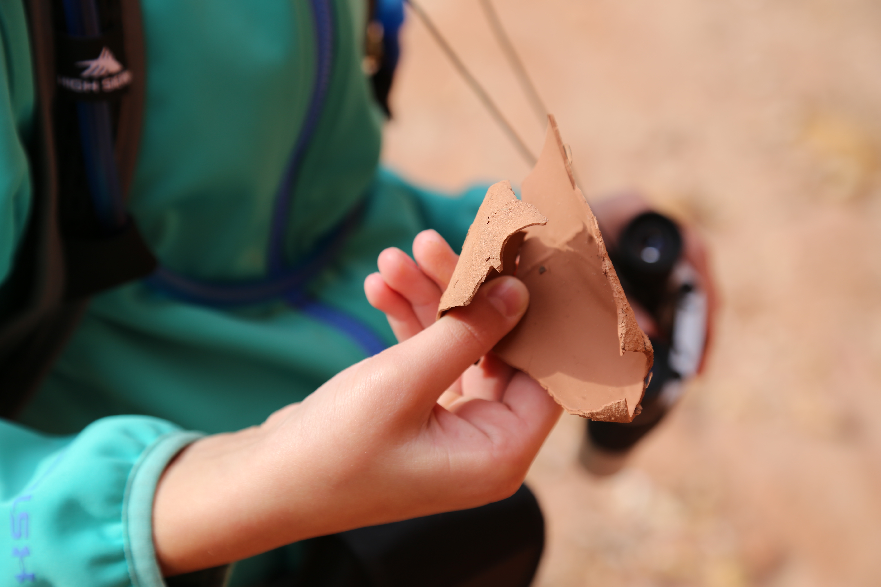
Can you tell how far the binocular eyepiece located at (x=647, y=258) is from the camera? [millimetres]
350
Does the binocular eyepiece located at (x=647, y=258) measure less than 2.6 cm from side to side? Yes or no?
no
